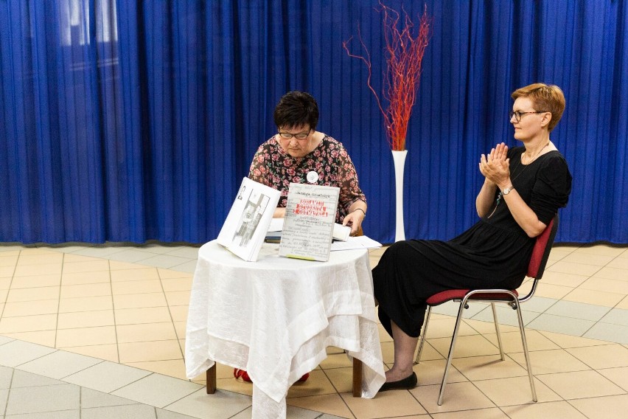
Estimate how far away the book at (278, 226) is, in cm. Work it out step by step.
Opposite edges: (268, 228), (350, 230)
Real size ≈ 33.0 cm
Apparent size = √((350 - 268)² + (230 - 228)²) = 82 px
Focal length ≈ 680 px
Distance from the camera = focal length · real size / apparent size = 680 · 33.0 / 82 = 273.7 cm
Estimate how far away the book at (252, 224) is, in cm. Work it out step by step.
Opposite edges: (264, 185), (235, 255)
Real size ≈ 28.7 cm
Apparent size = √((264 - 235)² + (255 - 185)²) = 76 px
Distance from the camera = focal length · real size / apparent size = 680 · 28.7 / 76 = 256.8 cm
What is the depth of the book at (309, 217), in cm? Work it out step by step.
Opposite edges: (315, 185), (303, 259)
Real size ≈ 27.9 cm
Apparent size = √((315 - 303)² + (259 - 185)²) = 75 px
Distance from the camera = focal length · real size / apparent size = 680 · 27.9 / 75 = 253.0 cm
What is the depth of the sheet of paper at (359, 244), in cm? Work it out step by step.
Opposite edges: (331, 247), (382, 244)
Real size ≈ 20.3 cm
Apparent size = √((382 - 331)² + (247 - 244)²) = 51 px
Distance from the camera = focal length · real size / apparent size = 680 · 20.3 / 51 = 270.7 cm
